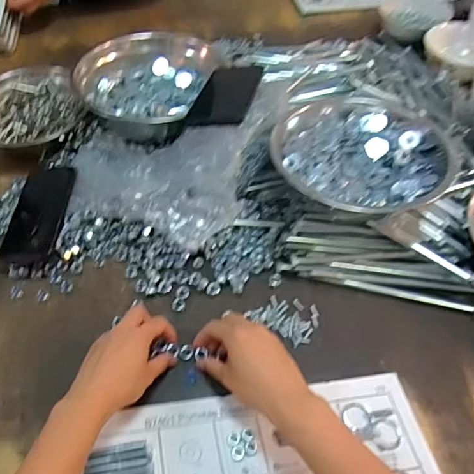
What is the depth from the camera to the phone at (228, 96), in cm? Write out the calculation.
Opposite edges: (185, 125), (263, 68)
Physical size parallel to the image plane ~ 13.2 cm
Size in the image = sqrt((263 - 185)**2 + (125 - 68)**2) = 97 px
Focal length ~ 450 px
Distance = focal length * physical size / size in the image = 450 * 13.2 / 97 = 61.2 cm
